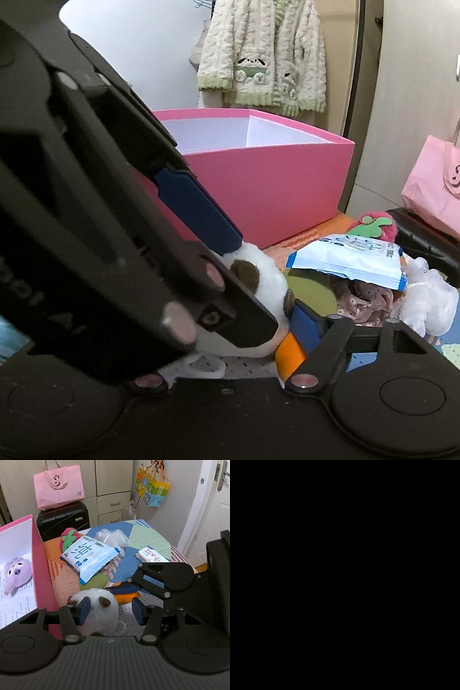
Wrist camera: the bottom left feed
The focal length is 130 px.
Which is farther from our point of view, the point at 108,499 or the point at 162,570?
the point at 108,499

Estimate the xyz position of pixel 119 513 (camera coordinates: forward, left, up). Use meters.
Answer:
(1.182, -0.042, 0.591)

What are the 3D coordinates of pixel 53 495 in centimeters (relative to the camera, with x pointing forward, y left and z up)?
(64.7, 38.2, 49.2)

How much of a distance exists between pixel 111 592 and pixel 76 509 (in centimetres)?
74.9

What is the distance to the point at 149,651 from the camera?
0.05 m

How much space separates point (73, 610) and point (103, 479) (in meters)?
1.07

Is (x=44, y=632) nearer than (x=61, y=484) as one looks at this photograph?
Yes

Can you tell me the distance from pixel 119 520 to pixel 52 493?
74.5cm

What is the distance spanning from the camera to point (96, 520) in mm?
1125

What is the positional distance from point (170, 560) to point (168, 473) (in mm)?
690

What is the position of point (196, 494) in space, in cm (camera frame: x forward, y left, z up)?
(51.3, -45.4, 43.0)

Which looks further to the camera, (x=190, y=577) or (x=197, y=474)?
(x=197, y=474)

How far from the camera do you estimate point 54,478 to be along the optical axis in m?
0.59

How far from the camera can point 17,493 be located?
1.898ft

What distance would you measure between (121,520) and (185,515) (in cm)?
72.6

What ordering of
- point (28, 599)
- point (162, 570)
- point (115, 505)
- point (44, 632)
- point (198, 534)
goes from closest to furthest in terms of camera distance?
point (44, 632) < point (162, 570) < point (28, 599) < point (198, 534) < point (115, 505)

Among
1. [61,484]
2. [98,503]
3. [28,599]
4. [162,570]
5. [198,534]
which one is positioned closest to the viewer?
[162,570]

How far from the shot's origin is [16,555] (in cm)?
28.4

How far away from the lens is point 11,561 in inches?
9.58

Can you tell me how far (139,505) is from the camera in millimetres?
1055

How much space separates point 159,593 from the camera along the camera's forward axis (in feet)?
0.49

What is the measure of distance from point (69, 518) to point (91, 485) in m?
0.36

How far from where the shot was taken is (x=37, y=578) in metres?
0.15
